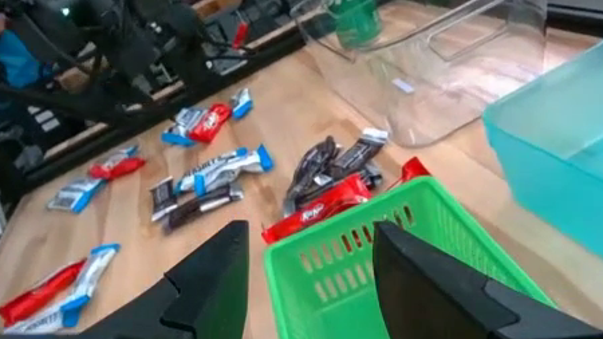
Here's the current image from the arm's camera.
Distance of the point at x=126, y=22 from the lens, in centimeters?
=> approximately 49.1 centimeters
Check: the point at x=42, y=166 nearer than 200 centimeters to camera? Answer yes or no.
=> yes
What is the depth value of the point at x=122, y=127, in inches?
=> approximately 28.6 inches
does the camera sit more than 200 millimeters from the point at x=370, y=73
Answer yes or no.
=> yes
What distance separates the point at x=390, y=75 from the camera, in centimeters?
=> approximately 34.8 centimeters
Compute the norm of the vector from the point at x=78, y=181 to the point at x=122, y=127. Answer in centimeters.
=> approximately 13.2 centimeters
